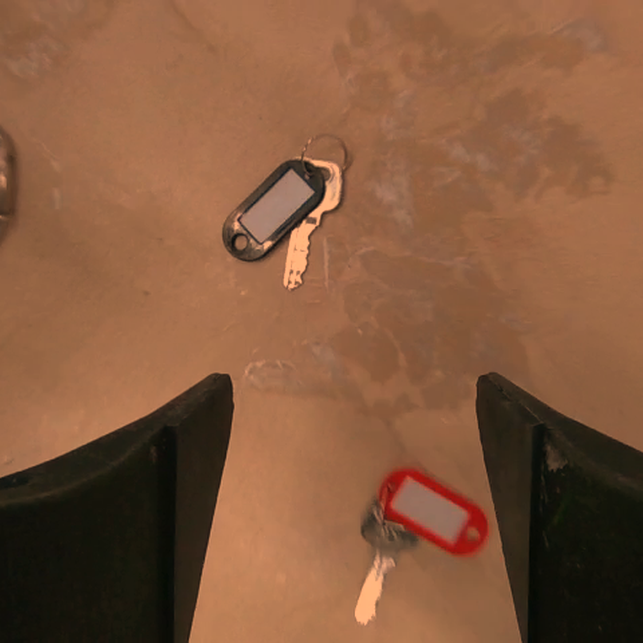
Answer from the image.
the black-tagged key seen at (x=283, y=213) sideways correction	Left by 29 mm
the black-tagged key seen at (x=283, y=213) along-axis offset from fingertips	89 mm
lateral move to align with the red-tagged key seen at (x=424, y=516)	Right by 28 mm
